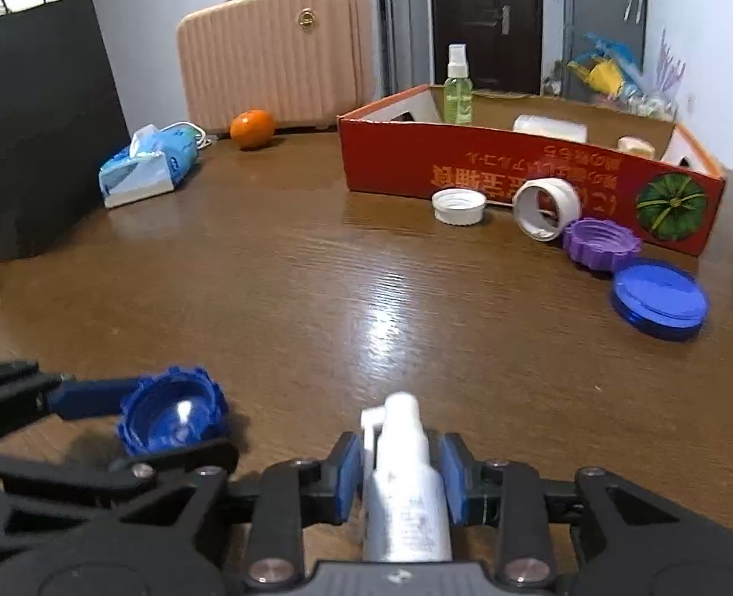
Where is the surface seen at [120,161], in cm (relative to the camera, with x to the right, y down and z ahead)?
(-30.3, -17.3, 45.6)

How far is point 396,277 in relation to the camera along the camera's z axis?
27.6cm

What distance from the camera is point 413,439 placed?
131 millimetres

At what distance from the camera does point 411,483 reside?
0.369 feet

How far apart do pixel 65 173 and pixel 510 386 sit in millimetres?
572

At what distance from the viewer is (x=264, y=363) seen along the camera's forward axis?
0.733 ft

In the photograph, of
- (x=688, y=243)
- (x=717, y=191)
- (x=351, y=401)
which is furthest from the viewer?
(x=688, y=243)

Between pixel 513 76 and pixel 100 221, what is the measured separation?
4.607 metres

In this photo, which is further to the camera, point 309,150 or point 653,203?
point 309,150

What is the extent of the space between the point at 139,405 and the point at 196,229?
234mm

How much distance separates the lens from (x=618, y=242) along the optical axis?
0.840ft

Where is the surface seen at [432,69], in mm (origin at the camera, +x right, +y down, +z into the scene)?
(673, -2534, 4306)

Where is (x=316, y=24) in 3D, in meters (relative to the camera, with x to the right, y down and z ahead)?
(-0.076, -0.378, 0.514)

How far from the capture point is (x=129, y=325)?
0.269m

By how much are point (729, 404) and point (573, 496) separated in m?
0.163

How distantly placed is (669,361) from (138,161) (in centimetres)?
54.9

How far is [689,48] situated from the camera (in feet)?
4.174

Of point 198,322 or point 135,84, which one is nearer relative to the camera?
point 198,322

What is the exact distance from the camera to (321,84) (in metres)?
0.567

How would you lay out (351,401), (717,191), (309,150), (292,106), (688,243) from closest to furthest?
(351,401)
(717,191)
(688,243)
(309,150)
(292,106)

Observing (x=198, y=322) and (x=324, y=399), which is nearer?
(x=324, y=399)

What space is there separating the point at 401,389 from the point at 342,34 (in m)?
0.536

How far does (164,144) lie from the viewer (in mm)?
481
